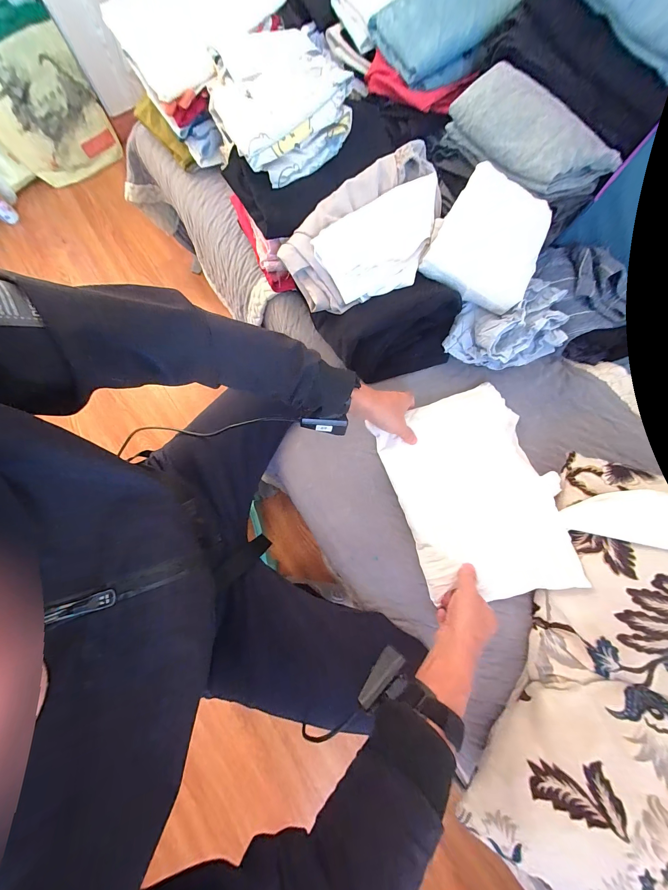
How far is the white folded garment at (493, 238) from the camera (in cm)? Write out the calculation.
Endpoints: (531, 194), (463, 301)
True size ≈ 19.7 cm
Size in the image = √((531 - 463)² + (301 - 194)²) = 127 px
Focal length ≈ 290 px
Depth = focal length · true size / size in the image = 290 · 19.7 / 127 = 45.0 cm
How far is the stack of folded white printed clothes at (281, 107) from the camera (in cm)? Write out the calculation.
Endpoints: (278, 30), (277, 188)
True size ≈ 25.0 cm
Size in the image = √((278 - 277)² + (188 - 30)²) = 158 px
Depth = focal length · true size / size in the image = 290 · 25.0 / 158 = 45.9 cm
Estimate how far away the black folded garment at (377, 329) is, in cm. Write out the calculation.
Endpoints: (328, 344), (460, 298)
True size ≈ 24.2 cm
Size in the image = √((460 - 328)² + (344 - 298)²) = 140 px
Depth = focal length · true size / size in the image = 290 · 24.2 / 140 = 50.1 cm
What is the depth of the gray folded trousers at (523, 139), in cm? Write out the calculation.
Endpoints: (470, 85), (589, 193)
True size ≈ 25.3 cm
Size in the image = √((589 - 470)² + (193 - 85)²) = 161 px
Depth = focal length · true size / size in the image = 290 · 25.3 / 161 = 45.6 cm
